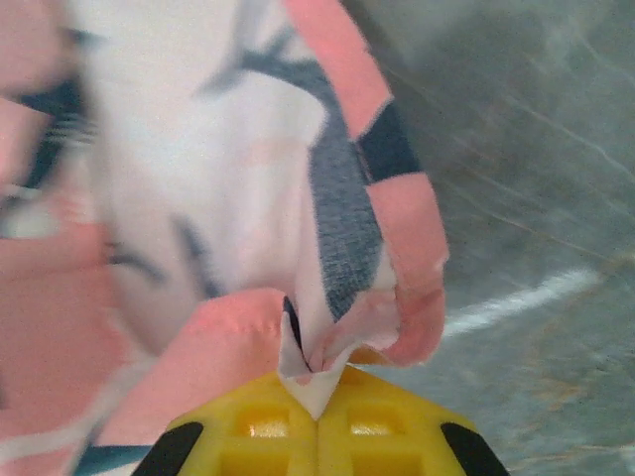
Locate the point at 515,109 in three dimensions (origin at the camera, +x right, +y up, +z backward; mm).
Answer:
(45, 29, -89)

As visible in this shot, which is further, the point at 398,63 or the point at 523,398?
the point at 523,398

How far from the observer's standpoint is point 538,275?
101 mm

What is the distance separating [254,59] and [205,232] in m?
0.06

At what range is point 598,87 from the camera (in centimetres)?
8.3

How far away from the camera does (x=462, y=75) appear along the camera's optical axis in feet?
0.30

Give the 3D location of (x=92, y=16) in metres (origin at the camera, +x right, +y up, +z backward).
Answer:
(-0.067, 0.064, -0.112)

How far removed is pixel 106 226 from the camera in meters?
0.14

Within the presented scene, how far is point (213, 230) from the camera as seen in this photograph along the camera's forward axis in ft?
0.42

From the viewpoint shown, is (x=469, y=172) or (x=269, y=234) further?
(x=269, y=234)

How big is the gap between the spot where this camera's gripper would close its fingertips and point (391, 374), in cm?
4.2

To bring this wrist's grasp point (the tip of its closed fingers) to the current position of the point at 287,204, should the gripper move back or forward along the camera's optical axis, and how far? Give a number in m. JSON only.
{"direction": "forward", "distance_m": 0.022}

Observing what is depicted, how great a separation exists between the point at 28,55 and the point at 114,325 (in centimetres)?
9.4

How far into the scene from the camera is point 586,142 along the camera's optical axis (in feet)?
0.29

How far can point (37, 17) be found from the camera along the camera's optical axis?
114 mm

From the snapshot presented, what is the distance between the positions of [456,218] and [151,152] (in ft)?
0.31

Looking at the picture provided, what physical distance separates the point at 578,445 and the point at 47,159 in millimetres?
190

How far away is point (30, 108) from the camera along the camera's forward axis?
0.12 metres

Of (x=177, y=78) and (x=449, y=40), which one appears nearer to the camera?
(x=449, y=40)

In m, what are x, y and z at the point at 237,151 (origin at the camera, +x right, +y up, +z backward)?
(-0.025, 0.025, -0.116)

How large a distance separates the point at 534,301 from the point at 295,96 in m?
0.09

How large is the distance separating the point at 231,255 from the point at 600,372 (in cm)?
11.3

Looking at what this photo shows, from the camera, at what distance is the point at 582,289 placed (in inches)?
3.89

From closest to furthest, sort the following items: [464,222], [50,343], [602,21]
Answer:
[602,21], [464,222], [50,343]

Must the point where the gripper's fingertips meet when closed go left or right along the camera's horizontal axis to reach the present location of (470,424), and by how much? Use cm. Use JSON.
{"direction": "right", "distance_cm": 2.4}

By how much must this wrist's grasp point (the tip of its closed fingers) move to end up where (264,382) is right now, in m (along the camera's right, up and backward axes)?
(-0.012, 0.005, 0.015)

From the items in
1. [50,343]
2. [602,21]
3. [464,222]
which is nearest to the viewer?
[602,21]
